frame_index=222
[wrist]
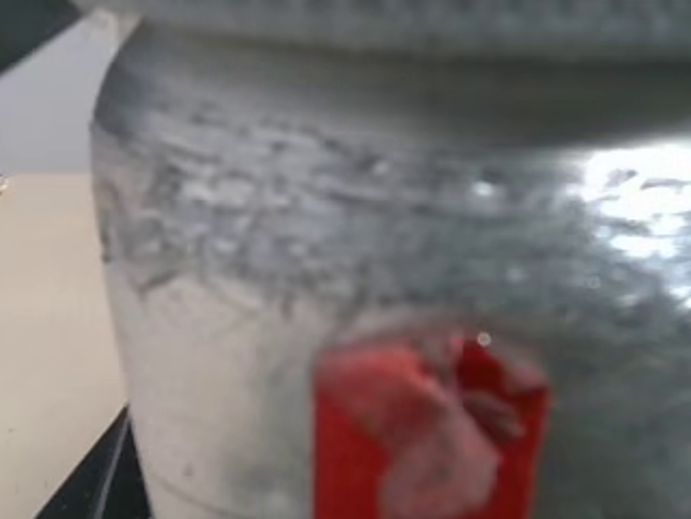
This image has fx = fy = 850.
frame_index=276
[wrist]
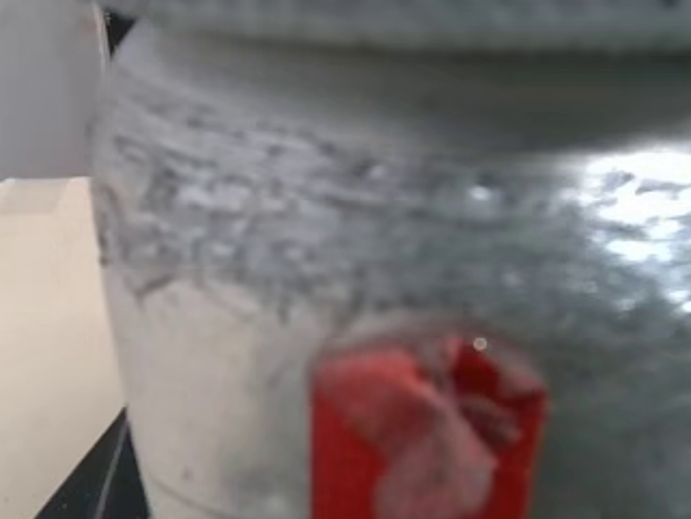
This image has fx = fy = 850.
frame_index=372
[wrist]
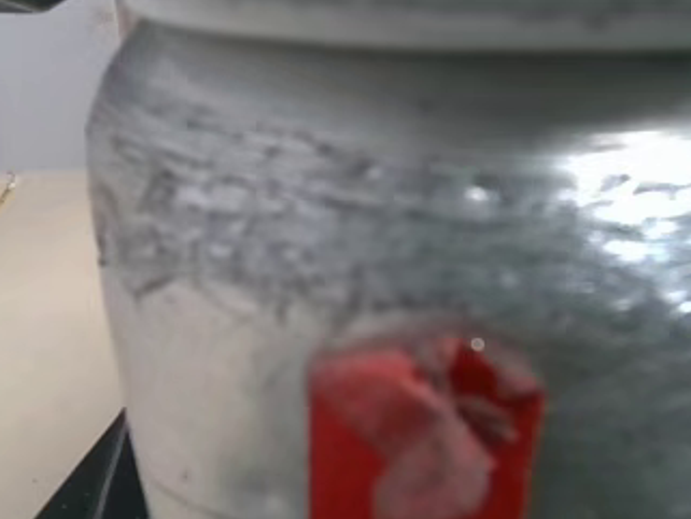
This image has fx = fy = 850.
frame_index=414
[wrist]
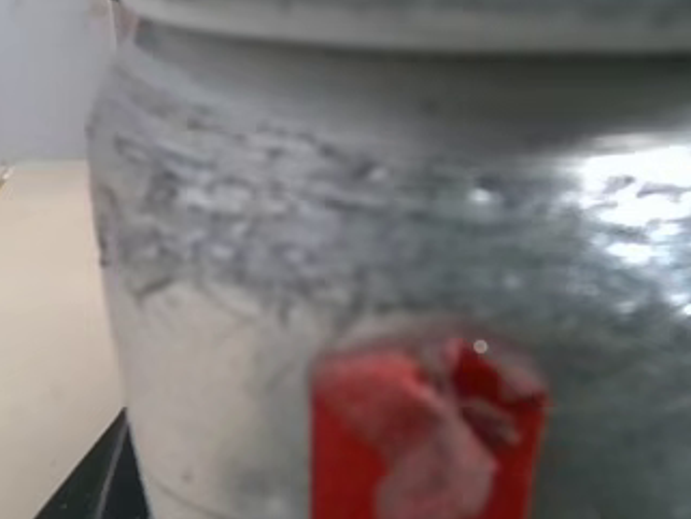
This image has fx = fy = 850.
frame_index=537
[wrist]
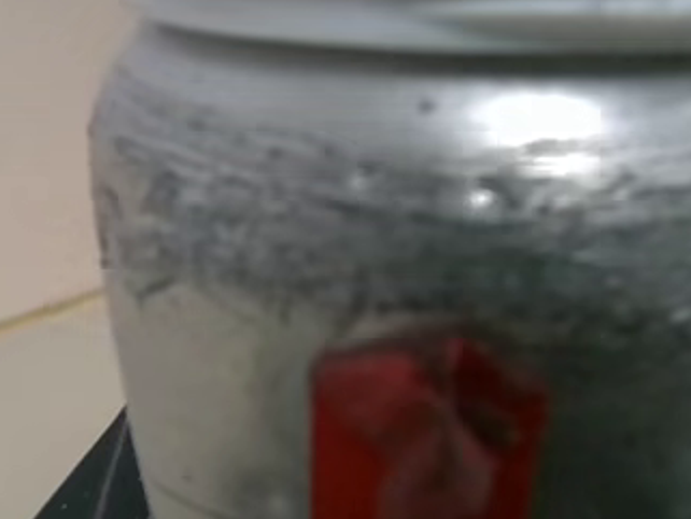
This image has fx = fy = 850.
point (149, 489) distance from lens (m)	0.064
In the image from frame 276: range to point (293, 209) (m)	0.056
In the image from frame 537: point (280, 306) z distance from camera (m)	0.067
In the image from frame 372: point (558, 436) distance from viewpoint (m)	0.057
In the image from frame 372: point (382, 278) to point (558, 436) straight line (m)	0.016
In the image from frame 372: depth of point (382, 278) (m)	0.058
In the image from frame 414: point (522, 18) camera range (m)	0.054
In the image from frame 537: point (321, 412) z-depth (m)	0.057
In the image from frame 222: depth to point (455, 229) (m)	0.056
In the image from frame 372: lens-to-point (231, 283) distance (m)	0.061
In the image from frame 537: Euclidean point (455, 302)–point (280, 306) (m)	0.015
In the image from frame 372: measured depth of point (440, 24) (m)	0.053
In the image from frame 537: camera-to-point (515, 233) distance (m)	0.076
